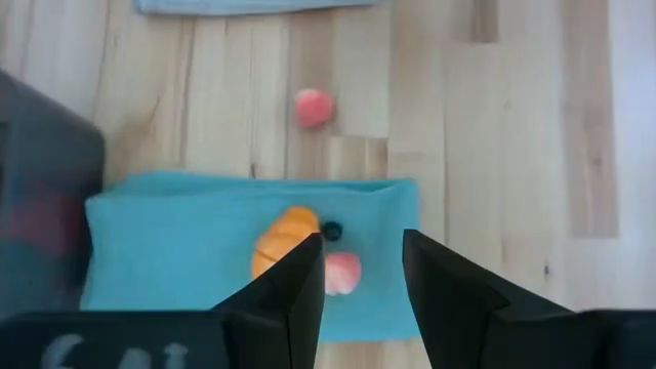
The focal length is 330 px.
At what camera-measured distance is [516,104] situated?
257 mm

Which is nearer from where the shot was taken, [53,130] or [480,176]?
[53,130]

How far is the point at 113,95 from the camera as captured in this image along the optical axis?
0.865 ft

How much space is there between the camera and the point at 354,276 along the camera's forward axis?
215 mm

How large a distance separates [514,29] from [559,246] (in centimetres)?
17.3

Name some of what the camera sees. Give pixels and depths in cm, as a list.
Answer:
- blue mat [164,246]: 23.3 cm

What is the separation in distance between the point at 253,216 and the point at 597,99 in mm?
279

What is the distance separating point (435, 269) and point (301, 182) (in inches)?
6.93

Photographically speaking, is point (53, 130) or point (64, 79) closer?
point (53, 130)

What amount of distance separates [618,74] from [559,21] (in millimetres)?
62

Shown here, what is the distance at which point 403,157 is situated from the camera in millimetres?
255

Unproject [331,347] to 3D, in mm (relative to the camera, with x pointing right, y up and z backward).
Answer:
(0, -117, -242)

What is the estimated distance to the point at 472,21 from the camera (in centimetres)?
26.4

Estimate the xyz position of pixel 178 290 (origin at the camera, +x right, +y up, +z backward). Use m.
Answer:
(-0.108, -0.073, -0.233)

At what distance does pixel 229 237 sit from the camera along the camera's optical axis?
9.42 inches

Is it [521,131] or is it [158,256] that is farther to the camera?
[521,131]

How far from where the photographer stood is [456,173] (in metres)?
0.253

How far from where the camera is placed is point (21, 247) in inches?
6.89
